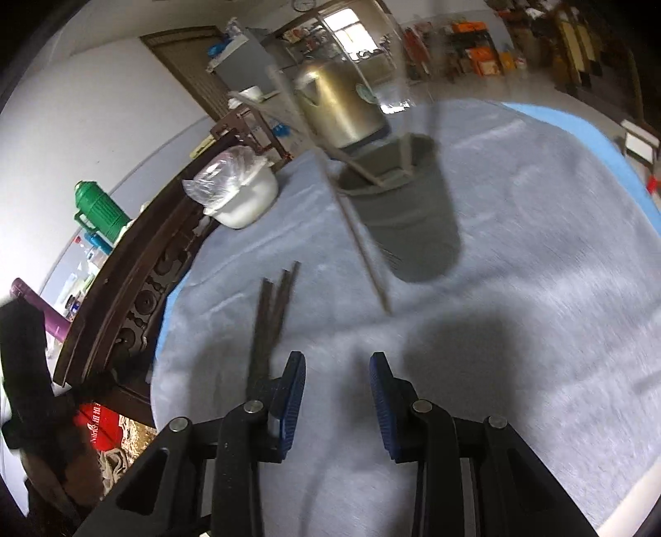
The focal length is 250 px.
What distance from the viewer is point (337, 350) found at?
0.210 meters

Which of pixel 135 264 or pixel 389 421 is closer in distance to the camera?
pixel 389 421

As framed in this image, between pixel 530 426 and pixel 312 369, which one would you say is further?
pixel 312 369

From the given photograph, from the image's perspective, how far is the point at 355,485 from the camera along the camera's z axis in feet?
0.444

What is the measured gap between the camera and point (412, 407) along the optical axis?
78 millimetres

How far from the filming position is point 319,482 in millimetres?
148

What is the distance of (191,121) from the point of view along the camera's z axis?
5.369 ft

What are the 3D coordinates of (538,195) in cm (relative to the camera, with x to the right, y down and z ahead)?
(20.5, -9.7, 18.0)

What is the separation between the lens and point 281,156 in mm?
1400

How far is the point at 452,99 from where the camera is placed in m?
0.418

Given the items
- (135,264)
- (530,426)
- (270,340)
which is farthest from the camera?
(135,264)

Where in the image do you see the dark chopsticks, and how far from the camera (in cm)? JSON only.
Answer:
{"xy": [268, 326], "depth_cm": 27.2}

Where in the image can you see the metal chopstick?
(360,244)

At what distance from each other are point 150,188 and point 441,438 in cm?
198.5

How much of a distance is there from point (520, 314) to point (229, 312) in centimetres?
34.6

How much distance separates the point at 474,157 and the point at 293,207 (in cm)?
30.9

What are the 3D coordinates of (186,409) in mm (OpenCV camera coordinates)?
(-197, 158, 272)

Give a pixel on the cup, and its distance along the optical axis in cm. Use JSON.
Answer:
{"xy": [407, 215], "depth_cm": 15.2}

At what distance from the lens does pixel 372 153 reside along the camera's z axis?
7.19 inches

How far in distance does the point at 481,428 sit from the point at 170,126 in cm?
244.0
